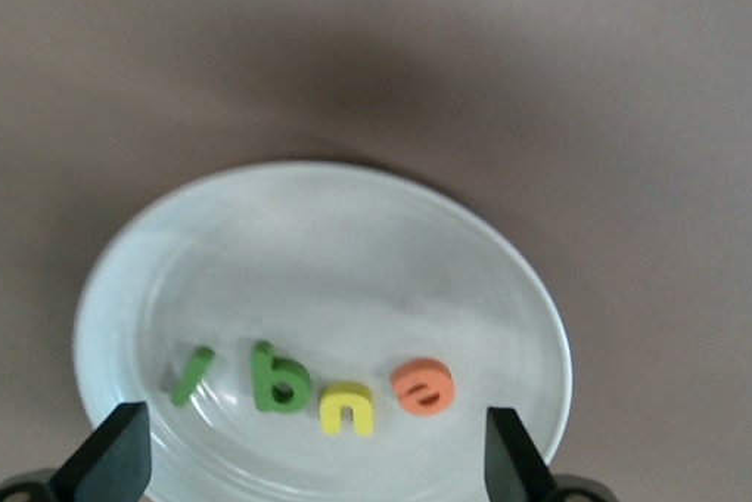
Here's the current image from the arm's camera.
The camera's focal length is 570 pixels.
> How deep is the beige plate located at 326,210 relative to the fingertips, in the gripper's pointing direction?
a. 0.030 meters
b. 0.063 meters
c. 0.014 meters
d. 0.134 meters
b.
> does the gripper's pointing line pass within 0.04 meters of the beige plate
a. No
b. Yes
a.
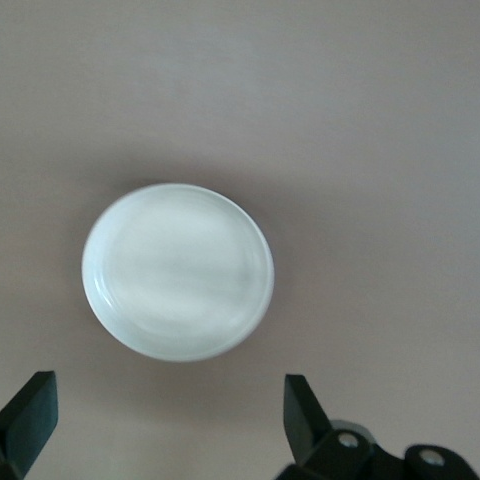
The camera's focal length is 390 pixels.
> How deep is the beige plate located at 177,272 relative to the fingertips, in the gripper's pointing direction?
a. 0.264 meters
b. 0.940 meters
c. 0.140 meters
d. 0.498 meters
a.
